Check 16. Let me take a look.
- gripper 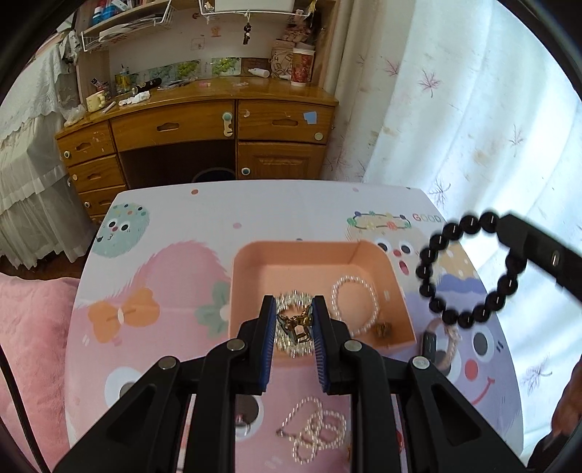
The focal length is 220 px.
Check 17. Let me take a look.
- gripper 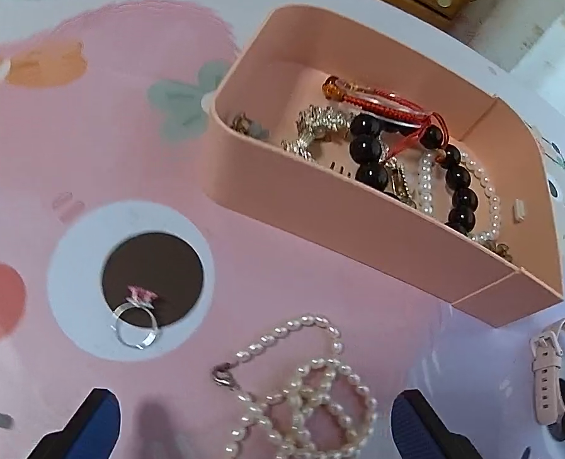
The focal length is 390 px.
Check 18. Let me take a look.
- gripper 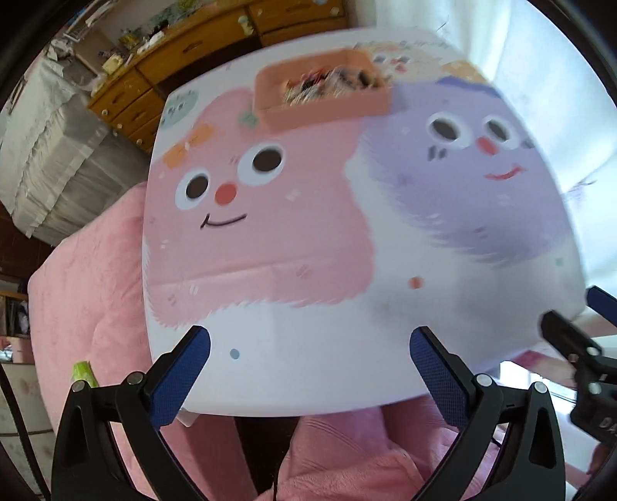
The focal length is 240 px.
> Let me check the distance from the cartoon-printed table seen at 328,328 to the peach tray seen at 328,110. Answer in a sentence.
distance from the cartoon-printed table seen at 328,328 to the peach tray seen at 328,110 is roughly 10.2 in
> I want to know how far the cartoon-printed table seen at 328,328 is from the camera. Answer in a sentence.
Looking through the camera, the cartoon-printed table seen at 328,328 is about 9.2 in away.
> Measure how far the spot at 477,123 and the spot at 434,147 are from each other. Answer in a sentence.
The distance separating the spot at 477,123 and the spot at 434,147 is roughly 4.2 in.
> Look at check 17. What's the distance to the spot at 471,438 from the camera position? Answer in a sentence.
The photo places the spot at 471,438 at a depth of 6.0 in.
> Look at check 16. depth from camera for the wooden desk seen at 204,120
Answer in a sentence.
The estimated depth of the wooden desk seen at 204,120 from the camera is 24.9 in.
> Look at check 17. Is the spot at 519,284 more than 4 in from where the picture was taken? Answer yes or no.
yes
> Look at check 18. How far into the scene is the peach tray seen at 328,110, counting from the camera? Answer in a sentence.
The camera is separated from the peach tray seen at 328,110 by 10.1 in.
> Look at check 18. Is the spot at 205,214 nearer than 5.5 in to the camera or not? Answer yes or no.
no
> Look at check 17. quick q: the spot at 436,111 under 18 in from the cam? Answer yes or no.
yes
